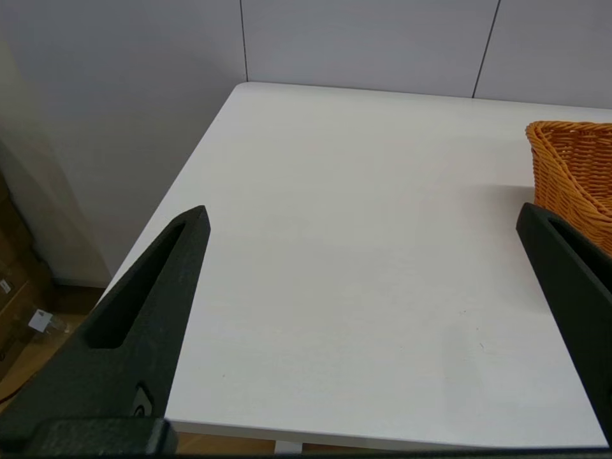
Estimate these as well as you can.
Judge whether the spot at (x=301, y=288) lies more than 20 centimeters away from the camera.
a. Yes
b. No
a
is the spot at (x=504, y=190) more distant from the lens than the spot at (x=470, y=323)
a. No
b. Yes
b
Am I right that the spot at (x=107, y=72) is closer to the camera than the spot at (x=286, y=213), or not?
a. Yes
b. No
b
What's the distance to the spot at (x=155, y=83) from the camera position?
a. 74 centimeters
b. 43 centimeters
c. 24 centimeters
a
